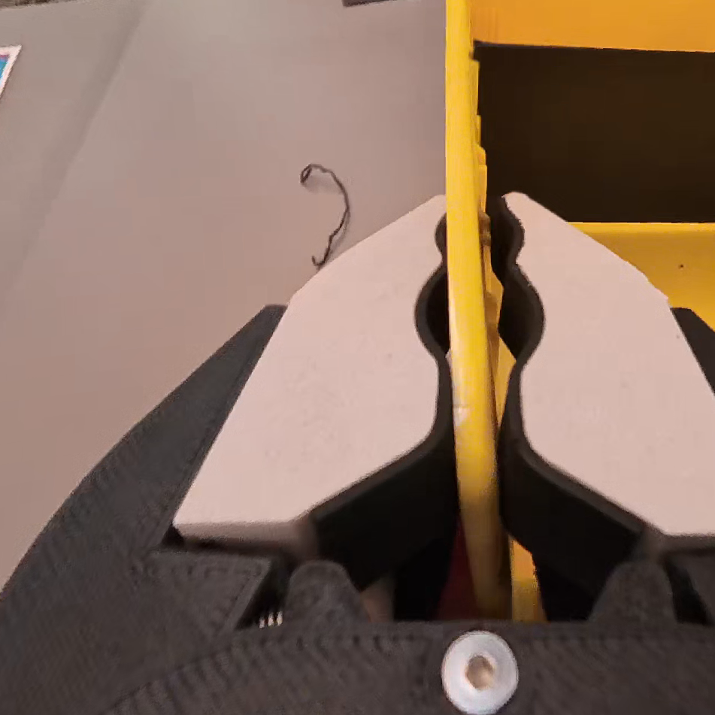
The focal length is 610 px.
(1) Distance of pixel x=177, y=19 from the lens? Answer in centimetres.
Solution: Roughly 42.2 cm from the viewpoint.
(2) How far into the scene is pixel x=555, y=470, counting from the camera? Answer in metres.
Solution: Pixel x=555, y=470 sits about 0.069 m away.
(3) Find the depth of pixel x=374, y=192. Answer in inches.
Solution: Around 11.2 in.
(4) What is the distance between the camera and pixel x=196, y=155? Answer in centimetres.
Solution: The depth is 32.8 cm.
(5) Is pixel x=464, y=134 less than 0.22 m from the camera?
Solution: Yes.
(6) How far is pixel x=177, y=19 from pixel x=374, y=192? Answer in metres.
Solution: 0.247 m or so.
